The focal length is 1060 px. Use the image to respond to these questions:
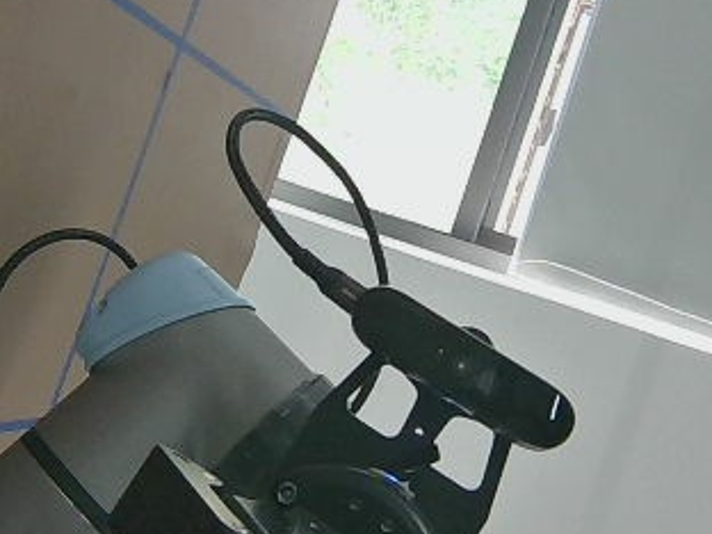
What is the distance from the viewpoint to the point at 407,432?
0.403 metres

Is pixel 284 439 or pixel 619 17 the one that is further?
pixel 619 17

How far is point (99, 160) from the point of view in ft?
3.198

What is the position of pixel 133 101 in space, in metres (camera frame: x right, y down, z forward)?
(-0.212, -0.157, 0.996)

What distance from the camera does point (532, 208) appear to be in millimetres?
2511

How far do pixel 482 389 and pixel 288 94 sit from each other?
103.1 centimetres

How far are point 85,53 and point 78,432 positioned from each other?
0.478 m

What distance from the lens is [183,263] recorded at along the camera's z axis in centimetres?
57.3

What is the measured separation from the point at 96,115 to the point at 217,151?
0.286m

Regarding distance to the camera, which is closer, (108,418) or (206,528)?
(206,528)

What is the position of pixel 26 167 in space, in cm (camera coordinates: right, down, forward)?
(-27.2, -8.2, 86.5)

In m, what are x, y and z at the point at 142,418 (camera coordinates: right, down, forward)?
(-0.102, 0.073, 0.511)

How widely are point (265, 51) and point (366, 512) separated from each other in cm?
95.7

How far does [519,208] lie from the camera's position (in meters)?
2.726

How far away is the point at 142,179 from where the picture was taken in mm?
1065

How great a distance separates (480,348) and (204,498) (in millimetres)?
127

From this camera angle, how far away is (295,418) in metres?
0.457

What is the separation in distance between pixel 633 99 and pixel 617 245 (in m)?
0.340

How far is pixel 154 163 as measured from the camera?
1.079 m

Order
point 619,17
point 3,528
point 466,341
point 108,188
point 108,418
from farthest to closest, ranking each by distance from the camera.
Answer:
point 619,17, point 108,188, point 108,418, point 3,528, point 466,341

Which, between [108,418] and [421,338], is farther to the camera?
[108,418]

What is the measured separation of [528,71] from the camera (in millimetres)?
2724

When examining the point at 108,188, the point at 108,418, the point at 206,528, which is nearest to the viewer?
the point at 206,528
